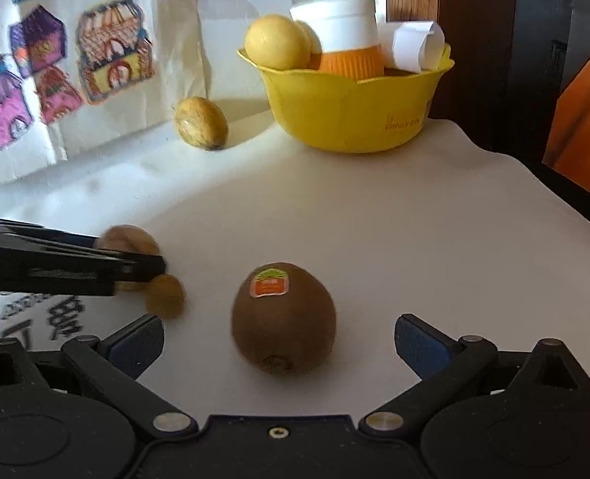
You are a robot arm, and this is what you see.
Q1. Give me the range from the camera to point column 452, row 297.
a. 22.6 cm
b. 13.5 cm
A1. a.

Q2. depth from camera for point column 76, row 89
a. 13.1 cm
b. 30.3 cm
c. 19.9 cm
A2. b.

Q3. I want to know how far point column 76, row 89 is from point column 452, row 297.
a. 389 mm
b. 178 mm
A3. a.

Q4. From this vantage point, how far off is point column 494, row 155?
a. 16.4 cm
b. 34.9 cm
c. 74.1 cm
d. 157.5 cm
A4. b.

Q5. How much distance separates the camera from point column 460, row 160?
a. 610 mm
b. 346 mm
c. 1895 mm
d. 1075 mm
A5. b.

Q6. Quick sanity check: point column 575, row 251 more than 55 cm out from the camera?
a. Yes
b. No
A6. b.

